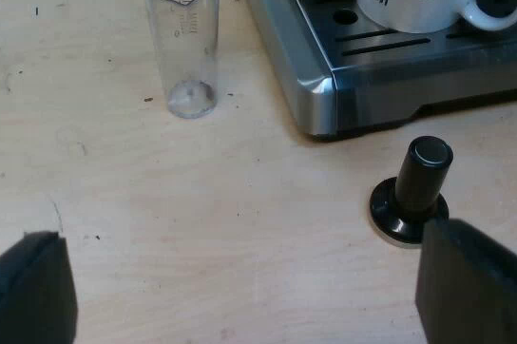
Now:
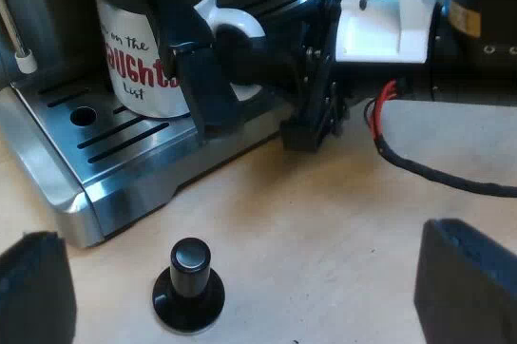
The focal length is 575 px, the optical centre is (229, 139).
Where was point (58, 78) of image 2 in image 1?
out of view
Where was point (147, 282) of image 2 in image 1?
[366, 188]
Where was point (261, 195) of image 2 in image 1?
[510, 146]
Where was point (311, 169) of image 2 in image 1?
out of view
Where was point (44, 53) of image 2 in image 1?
out of view
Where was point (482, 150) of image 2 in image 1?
out of view
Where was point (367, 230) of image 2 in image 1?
out of view
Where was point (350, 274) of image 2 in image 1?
out of view
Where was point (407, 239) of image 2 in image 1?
out of view
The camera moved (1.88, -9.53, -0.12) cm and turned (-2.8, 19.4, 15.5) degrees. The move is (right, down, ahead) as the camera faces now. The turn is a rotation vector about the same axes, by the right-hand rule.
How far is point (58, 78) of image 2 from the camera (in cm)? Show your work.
Match in image 1: out of view, so can't triangulate
Depth by eye ≈ 44.3 cm
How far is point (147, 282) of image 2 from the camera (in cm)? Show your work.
Match in image 1: (366, 188)
Lens distortion: small
With the camera's turn undone = (366, 188) rotated by (2.8, -19.4, -15.5) degrees = (175, 148)
Parallax in y = 148 - 282 = -134 px
Pixels from centre = 148 - 139 = 9 px
Depth = (focal length × move down - pixels from centre × move ahead) / parallax = (575 × (-9.53) - 9 × (-0.12)) / (-134) = (-5479.75 - (-1.08)) / (-134) = -5478.67 / (-134) = 40.9 cm
